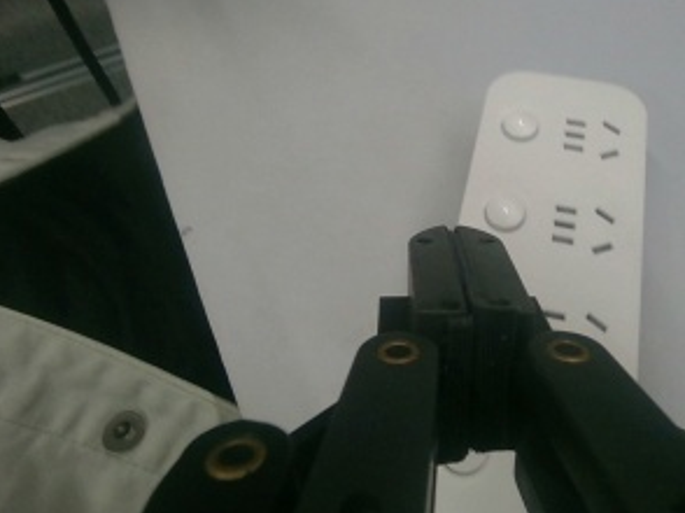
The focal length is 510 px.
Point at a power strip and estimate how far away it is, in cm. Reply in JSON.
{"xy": [558, 159], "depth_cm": 20.0}
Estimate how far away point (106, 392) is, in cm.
21.4
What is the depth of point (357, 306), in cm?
20.9
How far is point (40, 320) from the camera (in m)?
0.22
